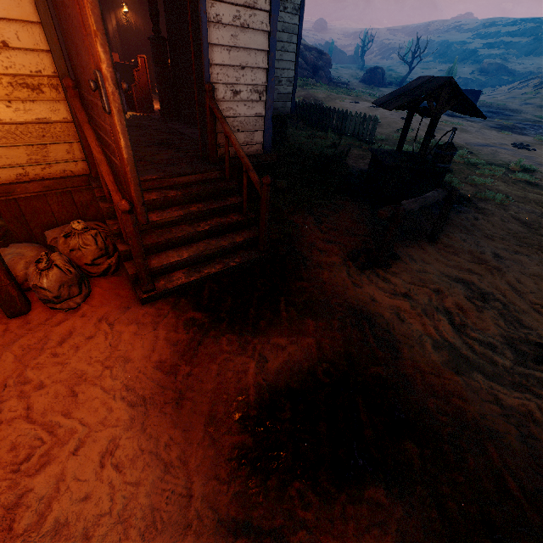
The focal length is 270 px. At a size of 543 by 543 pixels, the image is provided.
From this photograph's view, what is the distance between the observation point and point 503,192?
7266mm

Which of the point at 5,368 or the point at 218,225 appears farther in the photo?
the point at 218,225

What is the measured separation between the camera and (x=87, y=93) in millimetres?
2646

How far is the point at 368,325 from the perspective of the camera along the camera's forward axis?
9.97ft

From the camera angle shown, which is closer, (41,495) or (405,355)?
(41,495)

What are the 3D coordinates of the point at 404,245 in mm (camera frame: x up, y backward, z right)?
(436, -4570, 2235)

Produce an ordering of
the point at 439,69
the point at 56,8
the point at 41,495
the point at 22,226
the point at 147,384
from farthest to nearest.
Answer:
the point at 439,69, the point at 22,226, the point at 56,8, the point at 147,384, the point at 41,495

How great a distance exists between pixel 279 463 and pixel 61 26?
171 inches

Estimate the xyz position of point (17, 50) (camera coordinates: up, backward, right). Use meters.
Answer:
(2.17, -2.67, -2.50)

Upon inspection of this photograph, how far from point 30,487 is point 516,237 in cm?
730

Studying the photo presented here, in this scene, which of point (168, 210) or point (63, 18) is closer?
point (63, 18)

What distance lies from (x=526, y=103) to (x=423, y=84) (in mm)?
33495

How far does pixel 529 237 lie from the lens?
200 inches

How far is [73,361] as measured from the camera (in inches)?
96.8

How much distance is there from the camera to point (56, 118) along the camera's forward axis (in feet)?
10.1

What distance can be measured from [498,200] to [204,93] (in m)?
6.93

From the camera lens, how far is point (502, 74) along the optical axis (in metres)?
47.3

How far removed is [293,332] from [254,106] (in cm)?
368

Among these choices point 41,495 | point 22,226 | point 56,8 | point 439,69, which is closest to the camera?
point 41,495

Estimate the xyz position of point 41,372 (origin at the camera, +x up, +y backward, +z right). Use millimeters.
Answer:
(-870, -2350, -1993)

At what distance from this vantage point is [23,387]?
88.4 inches

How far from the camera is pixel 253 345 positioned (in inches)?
108

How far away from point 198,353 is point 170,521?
1215mm
